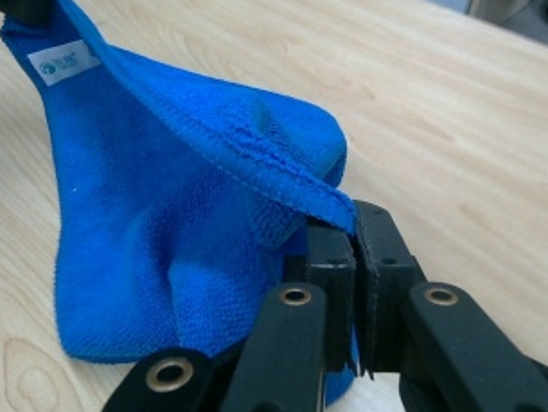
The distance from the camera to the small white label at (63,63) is 247 mm.
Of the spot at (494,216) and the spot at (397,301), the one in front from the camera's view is the spot at (397,301).
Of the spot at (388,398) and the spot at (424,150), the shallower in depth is the spot at (388,398).
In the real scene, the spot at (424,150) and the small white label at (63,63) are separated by 238 mm, point to point.
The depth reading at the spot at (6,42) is 234 mm.
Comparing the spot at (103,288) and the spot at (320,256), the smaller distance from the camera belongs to the spot at (320,256).
